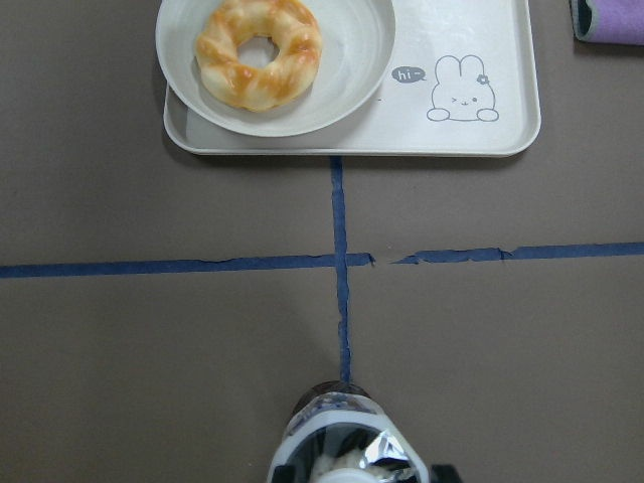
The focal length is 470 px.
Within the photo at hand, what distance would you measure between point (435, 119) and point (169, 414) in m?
0.313

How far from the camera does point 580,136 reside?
38.8 cm

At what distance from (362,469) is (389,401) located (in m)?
0.174

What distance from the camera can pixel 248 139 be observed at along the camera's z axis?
1.262 ft

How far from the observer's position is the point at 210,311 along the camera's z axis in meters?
0.358

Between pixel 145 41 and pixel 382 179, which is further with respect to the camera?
pixel 145 41

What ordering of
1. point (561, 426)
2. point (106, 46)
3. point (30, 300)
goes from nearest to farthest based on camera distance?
point (561, 426) → point (30, 300) → point (106, 46)

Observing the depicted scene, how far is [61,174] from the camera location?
1.265ft

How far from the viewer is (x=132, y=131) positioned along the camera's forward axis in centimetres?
39.4

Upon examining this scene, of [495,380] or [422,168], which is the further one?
[422,168]

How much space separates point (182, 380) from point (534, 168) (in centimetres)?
32.5

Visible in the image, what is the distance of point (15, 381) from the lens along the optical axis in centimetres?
34.7

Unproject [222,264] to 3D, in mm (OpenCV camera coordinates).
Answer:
(-79, 19, 366)

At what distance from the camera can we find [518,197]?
0.376 metres

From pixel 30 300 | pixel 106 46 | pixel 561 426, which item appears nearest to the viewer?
pixel 561 426

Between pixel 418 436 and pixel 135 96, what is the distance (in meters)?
0.358

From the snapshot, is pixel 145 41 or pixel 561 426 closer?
pixel 561 426

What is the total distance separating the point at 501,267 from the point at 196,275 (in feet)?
0.781

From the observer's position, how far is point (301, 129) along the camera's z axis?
371 millimetres

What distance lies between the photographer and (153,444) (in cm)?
33.6

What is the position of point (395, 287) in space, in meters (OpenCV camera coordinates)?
(0.056, 0.037, 0.360)

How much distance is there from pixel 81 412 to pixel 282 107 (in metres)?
0.282

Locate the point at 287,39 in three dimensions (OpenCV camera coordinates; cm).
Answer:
(-2.9, -16.3, 37.8)
